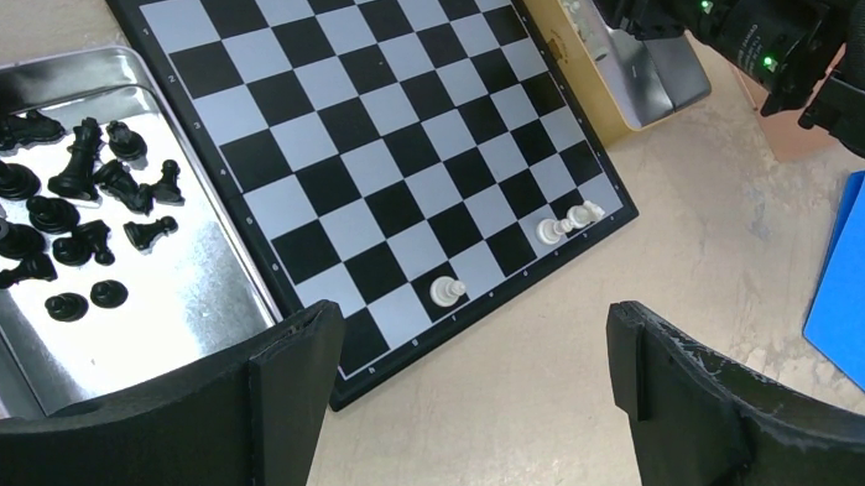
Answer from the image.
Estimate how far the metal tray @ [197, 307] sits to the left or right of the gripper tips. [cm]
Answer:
Just about 17.3 centimetres left.
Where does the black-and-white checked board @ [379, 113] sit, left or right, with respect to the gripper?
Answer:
Pretty sure it's left.
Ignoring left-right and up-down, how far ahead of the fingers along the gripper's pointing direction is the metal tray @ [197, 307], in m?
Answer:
About 0.089 metres, forward only.
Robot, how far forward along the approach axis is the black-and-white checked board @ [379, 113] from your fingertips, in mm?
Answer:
That'd be 221 millimetres.
